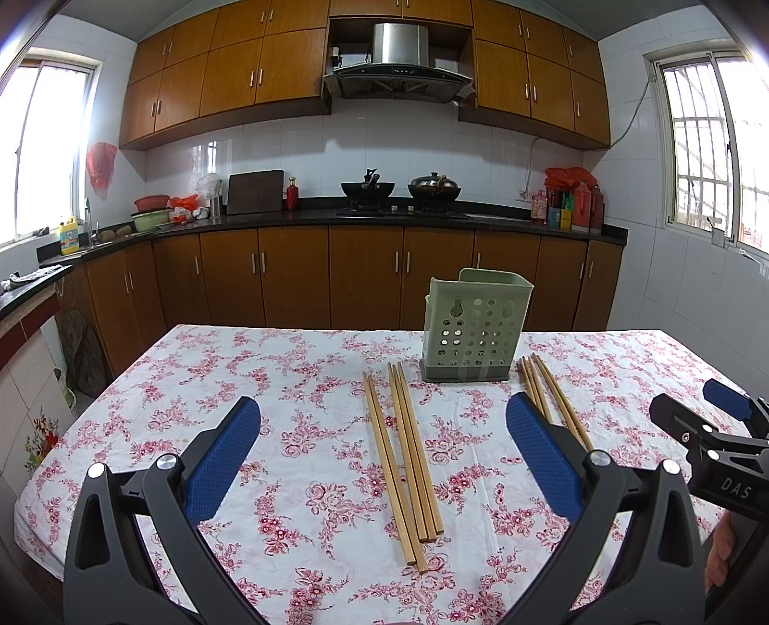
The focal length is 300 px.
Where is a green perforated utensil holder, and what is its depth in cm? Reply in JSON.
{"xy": [476, 313], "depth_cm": 35.2}
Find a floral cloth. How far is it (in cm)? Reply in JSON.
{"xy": [303, 532], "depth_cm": 17.9}
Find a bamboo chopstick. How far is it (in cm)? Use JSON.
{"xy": [407, 532], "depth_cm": 18.3}
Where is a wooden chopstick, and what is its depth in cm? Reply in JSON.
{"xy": [399, 406], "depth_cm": 33.3}
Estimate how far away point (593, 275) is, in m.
1.568
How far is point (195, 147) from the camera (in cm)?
166.8
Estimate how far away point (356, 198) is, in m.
1.592
